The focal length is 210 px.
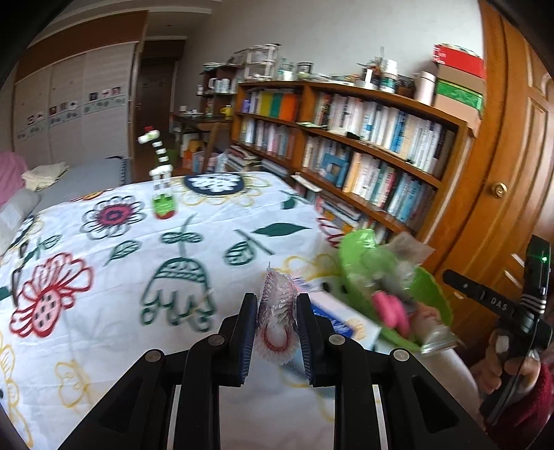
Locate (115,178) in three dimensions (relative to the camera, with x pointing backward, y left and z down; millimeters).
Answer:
(-1257, 1284, -514)

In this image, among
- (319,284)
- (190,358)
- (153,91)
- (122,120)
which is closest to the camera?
(190,358)

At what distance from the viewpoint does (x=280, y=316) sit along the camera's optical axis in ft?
0.408

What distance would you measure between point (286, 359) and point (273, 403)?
0.103 meters

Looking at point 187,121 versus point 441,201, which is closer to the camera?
point 441,201

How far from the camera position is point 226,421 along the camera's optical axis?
0.141m

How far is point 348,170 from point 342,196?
0.426 ft

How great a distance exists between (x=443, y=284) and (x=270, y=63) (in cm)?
173.5

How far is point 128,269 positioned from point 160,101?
17.309ft

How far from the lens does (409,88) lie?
2.059ft

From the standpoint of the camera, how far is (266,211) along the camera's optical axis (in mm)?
428

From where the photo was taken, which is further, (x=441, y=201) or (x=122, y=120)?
(x=122, y=120)

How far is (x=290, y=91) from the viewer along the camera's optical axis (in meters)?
1.108

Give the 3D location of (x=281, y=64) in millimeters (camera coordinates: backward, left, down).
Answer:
(-1136, -22, -1295)

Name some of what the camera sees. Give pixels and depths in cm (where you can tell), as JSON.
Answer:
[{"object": "floral bedspread", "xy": [104, 277], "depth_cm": 22.4}, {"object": "red ring", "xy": [276, 317]}]

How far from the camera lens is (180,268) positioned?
0.273m

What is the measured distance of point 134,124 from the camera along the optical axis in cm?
241.5

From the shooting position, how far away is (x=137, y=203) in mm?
370
